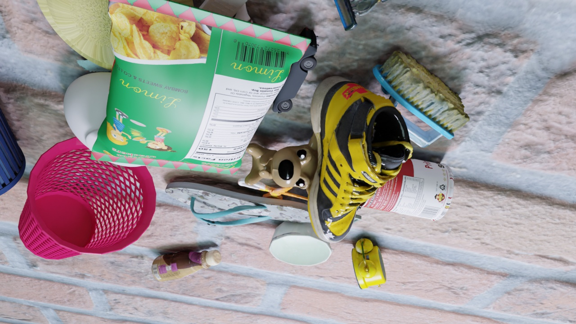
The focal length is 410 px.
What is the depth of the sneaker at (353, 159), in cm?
52.4
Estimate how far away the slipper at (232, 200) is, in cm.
72.8
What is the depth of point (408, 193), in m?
0.574
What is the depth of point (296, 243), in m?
0.757
